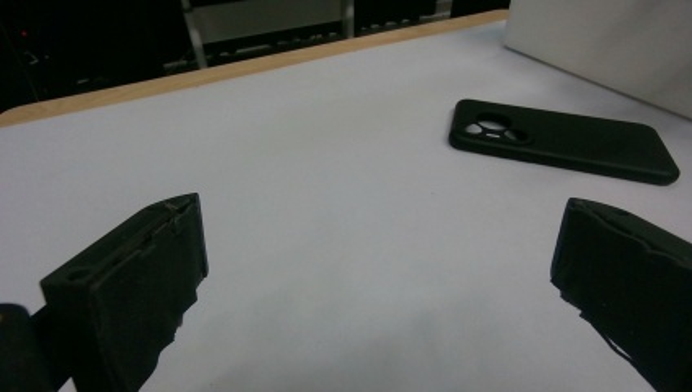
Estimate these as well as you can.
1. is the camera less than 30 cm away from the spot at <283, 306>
yes
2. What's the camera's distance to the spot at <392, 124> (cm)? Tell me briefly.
Along the camera's viewing axis, the spot at <392, 124> is 32 cm out.
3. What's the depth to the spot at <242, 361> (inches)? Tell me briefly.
The spot at <242, 361> appears at a camera distance of 6 in.
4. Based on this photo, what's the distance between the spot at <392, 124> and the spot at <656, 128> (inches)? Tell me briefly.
From the spot at <392, 124> to the spot at <656, 128> it is 9 in.
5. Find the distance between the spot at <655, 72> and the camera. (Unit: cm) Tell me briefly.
From the viewpoint of this photo, the spot at <655, 72> is 33 cm away.
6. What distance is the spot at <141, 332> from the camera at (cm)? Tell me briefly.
Relative to the camera, the spot at <141, 332> sits at a depth of 7 cm.
